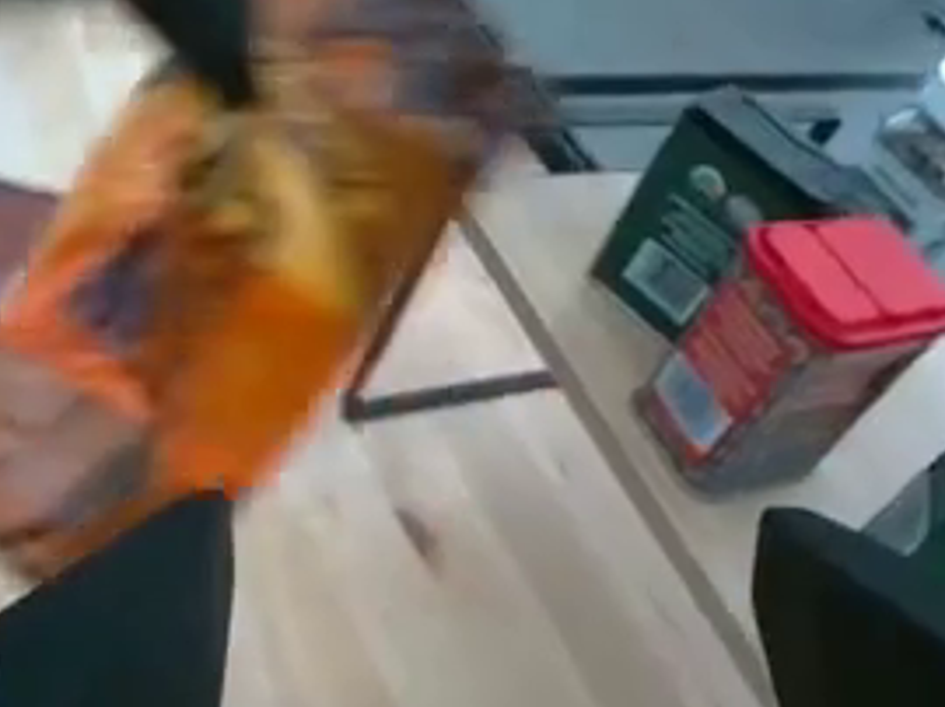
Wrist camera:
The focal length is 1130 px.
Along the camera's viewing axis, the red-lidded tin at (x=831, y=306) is 31.8 centimetres out.
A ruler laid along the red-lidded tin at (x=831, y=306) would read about 9.7 centimetres.
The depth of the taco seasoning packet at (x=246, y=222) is 15.6 centimetres.
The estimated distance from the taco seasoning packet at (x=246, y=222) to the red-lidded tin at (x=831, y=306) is 21.6 centimetres.
